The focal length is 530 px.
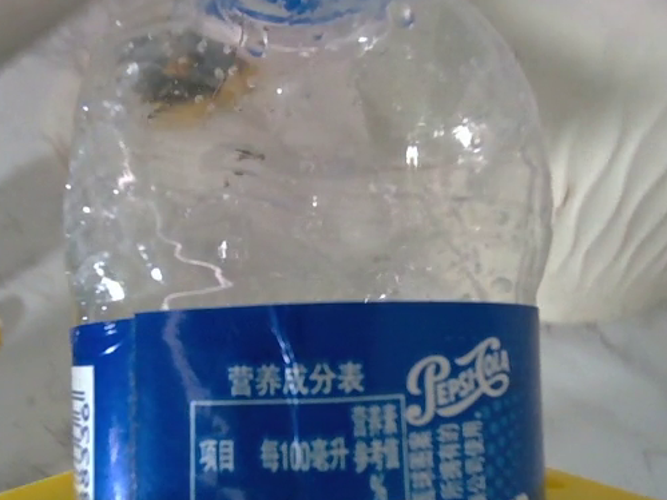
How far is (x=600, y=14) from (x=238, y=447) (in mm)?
145

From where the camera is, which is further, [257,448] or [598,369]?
[598,369]

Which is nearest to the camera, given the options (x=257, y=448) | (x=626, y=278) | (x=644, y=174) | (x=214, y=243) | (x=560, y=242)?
(x=257, y=448)

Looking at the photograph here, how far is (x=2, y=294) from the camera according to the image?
0.39m

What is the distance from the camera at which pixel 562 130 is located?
0.603 feet

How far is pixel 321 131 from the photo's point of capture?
8.3cm

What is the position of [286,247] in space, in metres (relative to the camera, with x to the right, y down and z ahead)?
(-0.006, 0.000, 0.071)

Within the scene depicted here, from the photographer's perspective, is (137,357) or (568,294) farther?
(568,294)

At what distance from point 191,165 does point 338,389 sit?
0.146 ft

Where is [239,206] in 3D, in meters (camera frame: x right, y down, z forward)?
(-0.013, -0.006, 0.075)

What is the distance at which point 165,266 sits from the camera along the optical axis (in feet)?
0.23

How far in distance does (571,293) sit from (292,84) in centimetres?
23.6

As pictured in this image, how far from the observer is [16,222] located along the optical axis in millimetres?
436

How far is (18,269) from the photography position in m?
0.41

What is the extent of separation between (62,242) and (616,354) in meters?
0.40

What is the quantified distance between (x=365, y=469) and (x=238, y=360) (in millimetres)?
17

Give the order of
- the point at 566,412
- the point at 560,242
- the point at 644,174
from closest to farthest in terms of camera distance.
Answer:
the point at 644,174
the point at 560,242
the point at 566,412

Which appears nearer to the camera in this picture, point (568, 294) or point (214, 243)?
point (214, 243)

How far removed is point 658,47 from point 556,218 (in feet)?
0.29

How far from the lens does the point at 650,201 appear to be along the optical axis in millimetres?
205

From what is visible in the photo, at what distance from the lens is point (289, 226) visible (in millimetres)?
73

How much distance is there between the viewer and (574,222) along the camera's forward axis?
0.22 metres

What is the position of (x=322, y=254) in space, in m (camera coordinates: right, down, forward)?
(-0.001, 0.001, 0.071)
